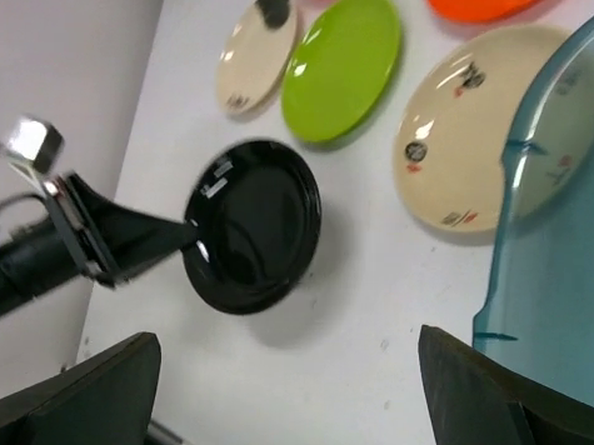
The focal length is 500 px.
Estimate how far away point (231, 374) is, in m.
0.517
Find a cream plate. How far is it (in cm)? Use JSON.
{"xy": [460, 110], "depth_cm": 37.7}
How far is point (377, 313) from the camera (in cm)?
39.8
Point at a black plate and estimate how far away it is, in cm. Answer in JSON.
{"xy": [255, 203], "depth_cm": 42.2}
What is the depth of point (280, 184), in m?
0.405
